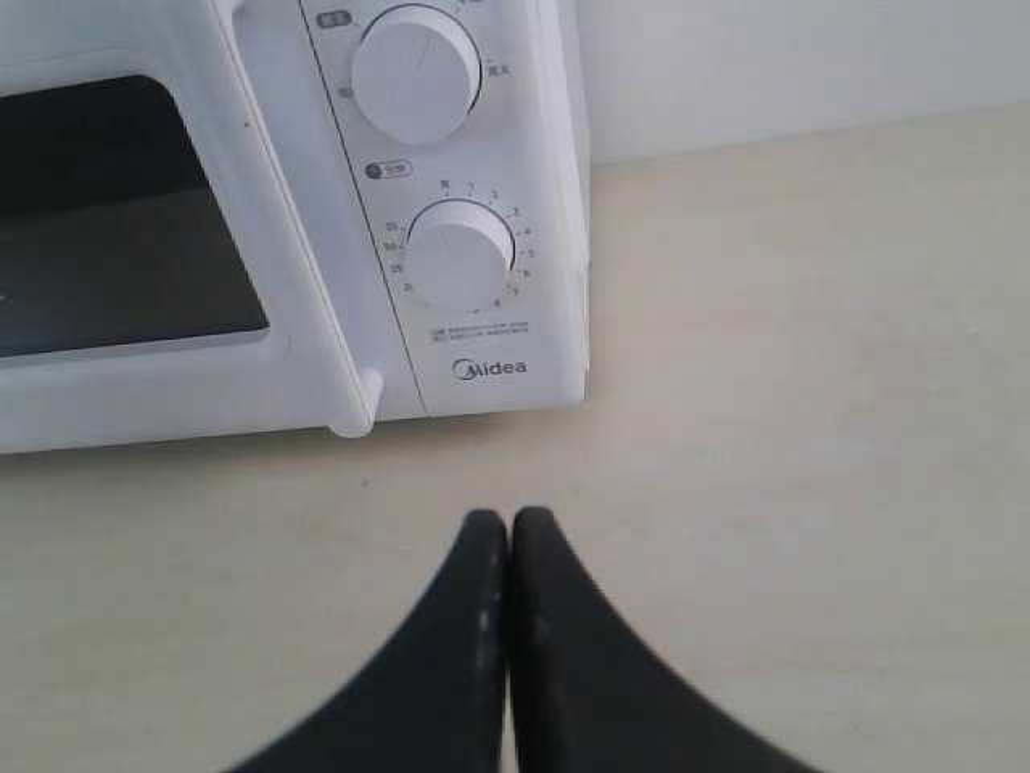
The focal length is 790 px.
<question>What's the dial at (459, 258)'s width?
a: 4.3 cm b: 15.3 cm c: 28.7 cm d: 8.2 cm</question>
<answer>a: 4.3 cm</answer>
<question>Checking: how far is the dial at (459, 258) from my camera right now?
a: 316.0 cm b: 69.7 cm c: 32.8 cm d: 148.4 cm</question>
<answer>c: 32.8 cm</answer>
